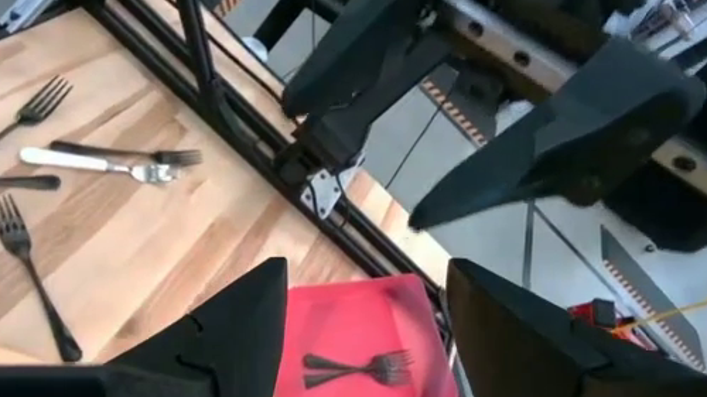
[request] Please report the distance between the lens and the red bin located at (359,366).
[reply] About 631 millimeters.
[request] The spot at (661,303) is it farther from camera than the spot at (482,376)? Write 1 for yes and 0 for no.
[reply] 1
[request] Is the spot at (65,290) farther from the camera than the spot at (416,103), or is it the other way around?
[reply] The spot at (416,103).
